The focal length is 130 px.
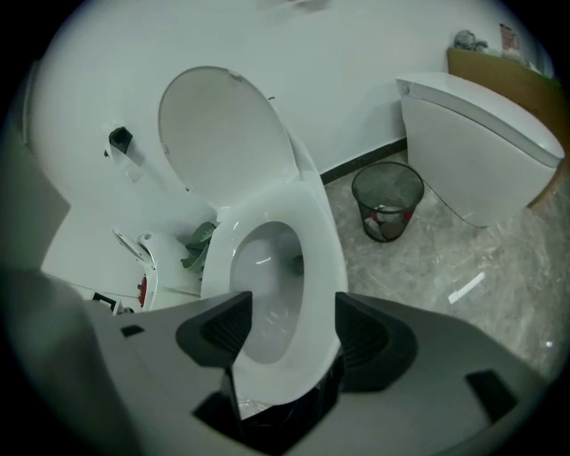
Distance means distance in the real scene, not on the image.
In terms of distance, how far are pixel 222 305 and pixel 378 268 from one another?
2.046ft

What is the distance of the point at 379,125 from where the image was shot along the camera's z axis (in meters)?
0.580

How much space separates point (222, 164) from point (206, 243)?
2.559 feet

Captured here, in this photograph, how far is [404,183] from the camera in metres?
0.461

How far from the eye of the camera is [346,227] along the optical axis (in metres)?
0.672

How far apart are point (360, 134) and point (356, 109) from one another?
14.8 centimetres

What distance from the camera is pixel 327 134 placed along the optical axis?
2.079 feet

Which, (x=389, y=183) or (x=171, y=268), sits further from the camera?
(x=171, y=268)

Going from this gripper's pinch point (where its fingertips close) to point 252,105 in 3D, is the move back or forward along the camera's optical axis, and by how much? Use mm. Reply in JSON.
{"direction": "forward", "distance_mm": 144}

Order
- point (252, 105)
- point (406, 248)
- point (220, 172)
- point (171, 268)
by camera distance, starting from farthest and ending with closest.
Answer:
point (171, 268) → point (406, 248) → point (220, 172) → point (252, 105)

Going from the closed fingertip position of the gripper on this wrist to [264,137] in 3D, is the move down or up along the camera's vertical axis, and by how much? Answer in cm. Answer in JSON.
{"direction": "up", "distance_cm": 28.3}

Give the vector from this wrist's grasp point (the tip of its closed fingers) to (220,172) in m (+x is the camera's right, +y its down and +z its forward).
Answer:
(-0.200, -0.219, 0.257)

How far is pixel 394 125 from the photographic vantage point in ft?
1.868

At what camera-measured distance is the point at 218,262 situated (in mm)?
341

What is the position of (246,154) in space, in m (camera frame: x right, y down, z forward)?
(-0.117, -0.200, 0.334)

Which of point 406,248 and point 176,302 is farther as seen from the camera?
point 176,302

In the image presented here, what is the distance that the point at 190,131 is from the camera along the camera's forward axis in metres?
0.278

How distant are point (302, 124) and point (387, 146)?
586 mm

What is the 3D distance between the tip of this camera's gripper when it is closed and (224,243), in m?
0.314

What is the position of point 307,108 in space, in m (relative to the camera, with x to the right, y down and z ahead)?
(0.091, -0.575, 0.519)

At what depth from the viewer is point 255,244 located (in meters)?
0.380

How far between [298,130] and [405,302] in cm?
91.5

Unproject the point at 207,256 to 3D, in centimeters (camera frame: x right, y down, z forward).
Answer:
(-23.3, 8.6, 34.8)

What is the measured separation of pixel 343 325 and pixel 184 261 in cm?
102.9

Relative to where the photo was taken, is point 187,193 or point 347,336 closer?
point 347,336

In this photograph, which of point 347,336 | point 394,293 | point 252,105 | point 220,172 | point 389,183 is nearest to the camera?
point 347,336

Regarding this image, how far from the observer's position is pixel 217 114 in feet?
0.853
